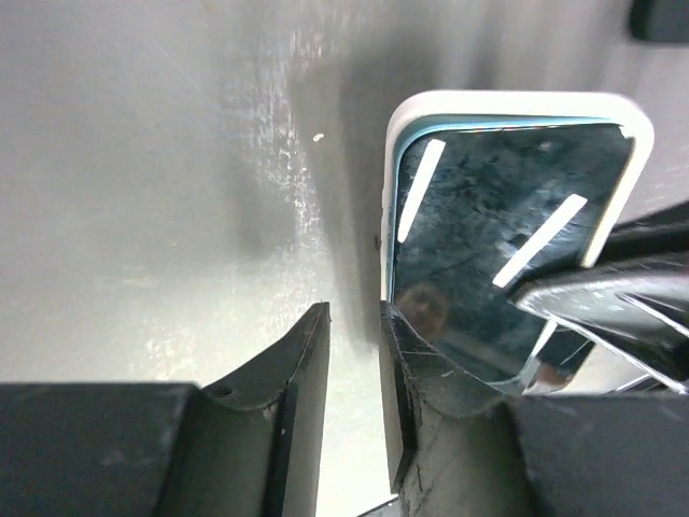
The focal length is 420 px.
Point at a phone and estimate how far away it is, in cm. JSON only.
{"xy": [510, 183], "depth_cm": 13.2}
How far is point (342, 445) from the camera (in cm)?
25.7
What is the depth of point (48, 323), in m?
0.14
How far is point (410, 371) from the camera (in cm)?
8.6
